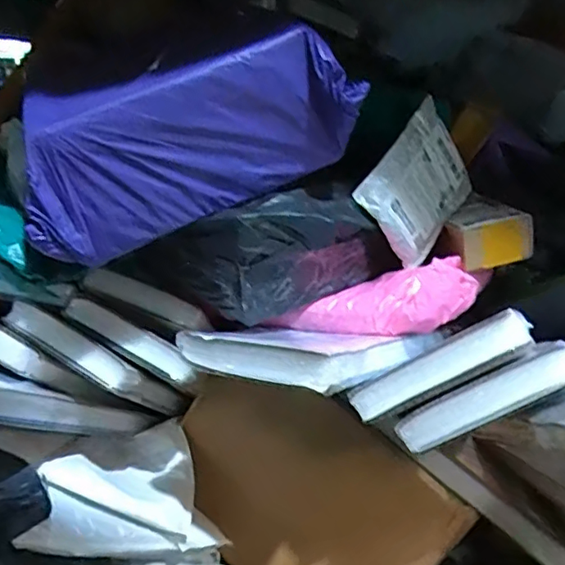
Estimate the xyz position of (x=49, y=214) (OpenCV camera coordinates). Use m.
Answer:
(-0.183, -0.054, 0.459)

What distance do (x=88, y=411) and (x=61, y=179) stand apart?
0.283 m

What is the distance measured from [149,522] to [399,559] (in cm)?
25.7

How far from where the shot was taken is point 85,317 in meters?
0.594

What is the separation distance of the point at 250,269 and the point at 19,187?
29.1cm

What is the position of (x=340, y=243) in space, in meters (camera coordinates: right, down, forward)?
(0.055, -0.037, 0.557)

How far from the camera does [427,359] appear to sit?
1.516 ft

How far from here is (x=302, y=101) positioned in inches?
18.77

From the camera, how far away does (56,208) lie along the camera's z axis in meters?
0.457

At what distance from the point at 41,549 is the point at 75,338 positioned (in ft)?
0.641

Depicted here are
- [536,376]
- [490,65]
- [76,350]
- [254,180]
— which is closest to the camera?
[536,376]

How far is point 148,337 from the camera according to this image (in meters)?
0.598

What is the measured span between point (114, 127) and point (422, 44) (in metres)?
0.524

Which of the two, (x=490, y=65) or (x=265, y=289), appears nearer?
(x=265, y=289)

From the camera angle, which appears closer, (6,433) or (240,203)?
(240,203)

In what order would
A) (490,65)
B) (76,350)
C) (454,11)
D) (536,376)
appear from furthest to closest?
1. (490,65)
2. (454,11)
3. (76,350)
4. (536,376)

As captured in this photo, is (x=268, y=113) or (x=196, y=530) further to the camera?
(x=196, y=530)

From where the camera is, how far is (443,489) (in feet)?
1.913

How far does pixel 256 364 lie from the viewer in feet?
1.527

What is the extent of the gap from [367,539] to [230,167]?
0.409 m

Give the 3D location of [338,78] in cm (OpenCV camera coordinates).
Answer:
(4.5, -16.4, 46.7)

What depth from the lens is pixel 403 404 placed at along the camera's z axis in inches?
18.42

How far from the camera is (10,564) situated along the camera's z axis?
0.529m
